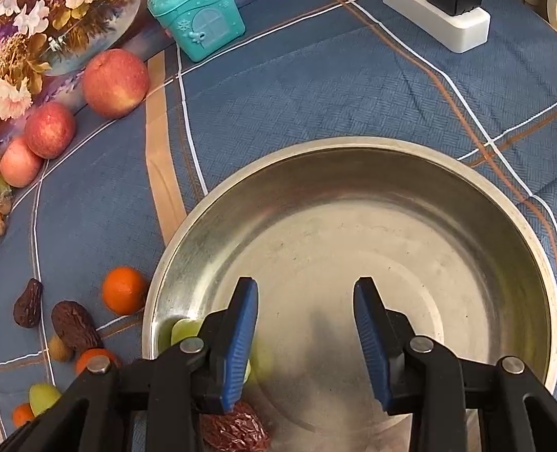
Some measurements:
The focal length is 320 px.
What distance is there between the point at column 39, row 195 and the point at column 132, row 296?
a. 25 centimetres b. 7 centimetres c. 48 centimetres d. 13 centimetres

a. 25 centimetres

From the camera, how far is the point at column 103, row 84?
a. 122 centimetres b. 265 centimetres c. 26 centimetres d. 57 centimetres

c. 26 centimetres

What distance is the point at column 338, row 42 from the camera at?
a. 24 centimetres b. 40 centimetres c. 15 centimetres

a. 24 centimetres

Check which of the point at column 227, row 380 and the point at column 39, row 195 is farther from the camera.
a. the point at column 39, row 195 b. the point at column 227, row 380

a. the point at column 39, row 195

